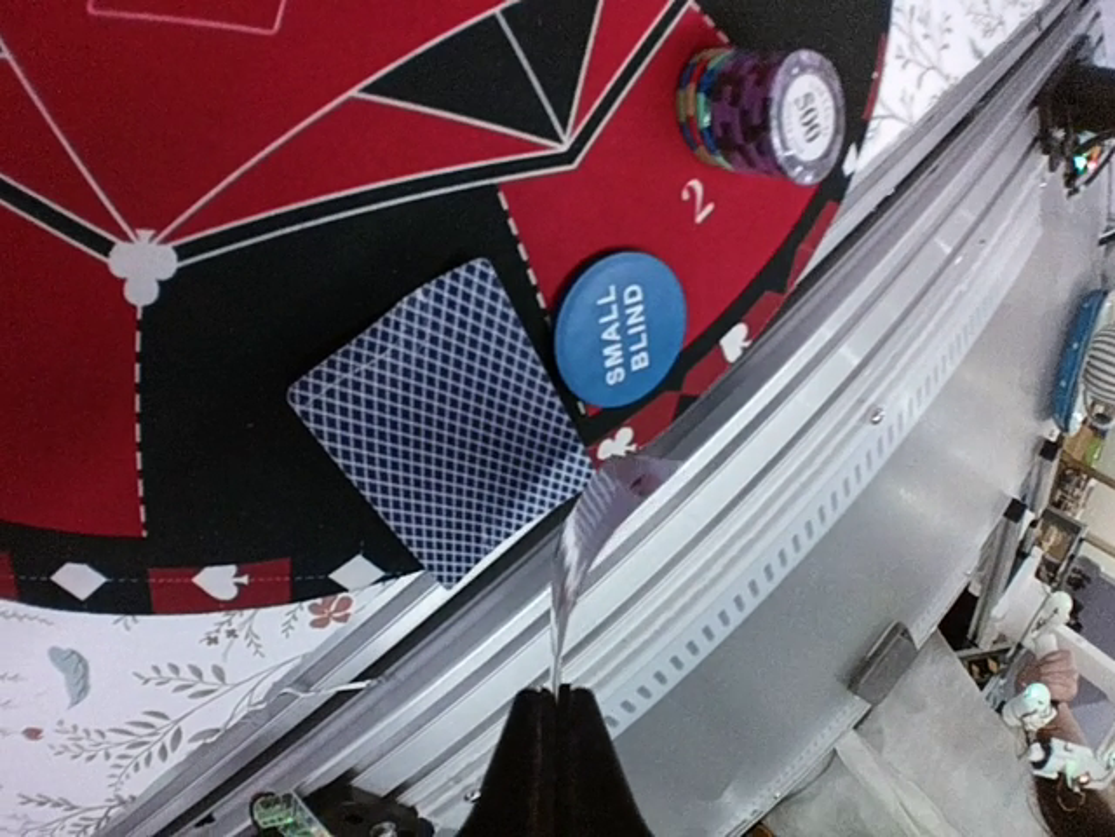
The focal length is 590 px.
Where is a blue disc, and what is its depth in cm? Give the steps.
Pixel: (621, 318)
Edge pixels: (621, 253), (621, 405)
Apparent span = 405 - 253 = 152 px
Real span ≈ 4.7 cm
Depth = focal length * real span / apparent span = 590 * 4.7 / 152 = 18.2 cm
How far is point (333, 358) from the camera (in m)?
0.13
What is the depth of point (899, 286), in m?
0.26
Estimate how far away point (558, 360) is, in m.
0.17
